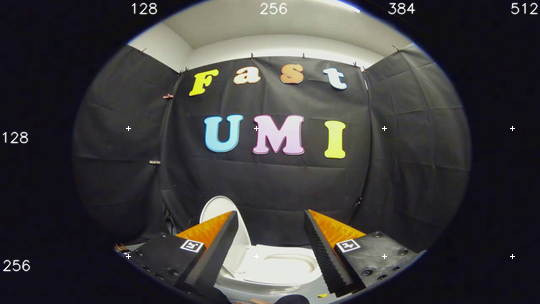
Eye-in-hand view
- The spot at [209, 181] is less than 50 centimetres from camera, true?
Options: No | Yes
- No
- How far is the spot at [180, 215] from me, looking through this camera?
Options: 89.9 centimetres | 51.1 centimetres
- 89.9 centimetres
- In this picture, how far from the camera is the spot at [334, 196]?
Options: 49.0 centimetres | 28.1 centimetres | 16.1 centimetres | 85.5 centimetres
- 85.5 centimetres
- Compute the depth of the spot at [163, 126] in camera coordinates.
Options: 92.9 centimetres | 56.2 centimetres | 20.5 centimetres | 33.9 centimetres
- 92.9 centimetres
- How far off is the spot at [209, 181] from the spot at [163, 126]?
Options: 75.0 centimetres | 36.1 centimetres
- 75.0 centimetres
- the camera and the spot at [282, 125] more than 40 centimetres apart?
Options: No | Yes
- Yes
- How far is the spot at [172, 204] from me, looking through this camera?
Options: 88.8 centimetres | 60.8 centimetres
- 88.8 centimetres
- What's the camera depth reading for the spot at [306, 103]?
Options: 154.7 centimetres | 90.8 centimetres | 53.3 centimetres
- 90.8 centimetres
